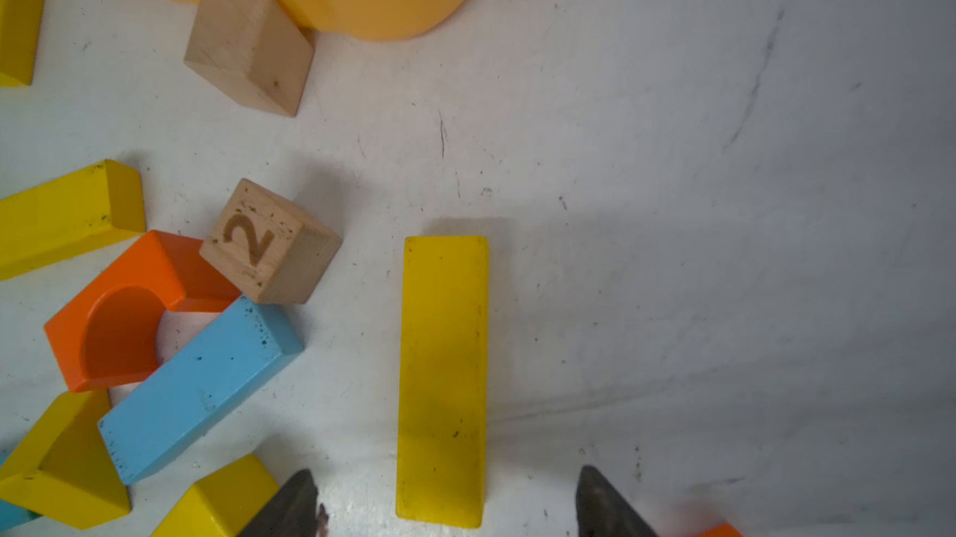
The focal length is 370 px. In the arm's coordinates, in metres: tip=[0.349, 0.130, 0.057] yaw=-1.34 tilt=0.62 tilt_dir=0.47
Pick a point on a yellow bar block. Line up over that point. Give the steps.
Yellow bar block: at (441, 451)
Where the gripper would land: (458, 456)
Error right in the image ≈ -0.006 m
Error up in the image ≈ 0.001 m
Image right, in the arm's axes = (cos(yaw), sin(yaw)) = (cos(-1.34), sin(-1.34)) = (0.229, -0.973)
Image up, in the arm's axes = (-sin(yaw), cos(yaw)) = (0.973, 0.229)
Move = error right × image right + error up × image up = -0.006 × (0.229, -0.973) + 0.001 × (0.973, 0.229) = (0.000, 0.006) m
Target = tip + move = (0.349, 0.130) + (0.000, 0.006) = (0.349, 0.136) m
Length of the move = √(0.000² + 0.006²) = 0.006 m
Lined up to begin with (within 0.02 m)? 0.006 < 0.02, so yes
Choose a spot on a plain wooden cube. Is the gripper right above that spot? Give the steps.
Plain wooden cube: at (270, 246)
Where the gripper would land: (458, 456)
Error right in the image ≈ -0.062 m
Error up in the image ≈ 0.065 m
Image right, in the arm's axes = (cos(yaw), sin(yaw)) = (cos(-1.34), sin(-1.34)) = (0.229, -0.973)
Image up, in the arm's axes = (-sin(yaw), cos(yaw)) = (0.973, 0.229)
Move = error right × image right + error up × image up = -0.062 × (0.229, -0.973) + 0.065 × (0.973, 0.229) = (0.049, 0.075) m
Target = tip + move = (0.349, 0.130) + (0.049, 0.075) = (0.398, 0.205) m
Length of the move = √(0.049² + 0.075²) = 0.090 m
Lined up (within 0.02 m)? 0.090 ≥ 0.02, so no
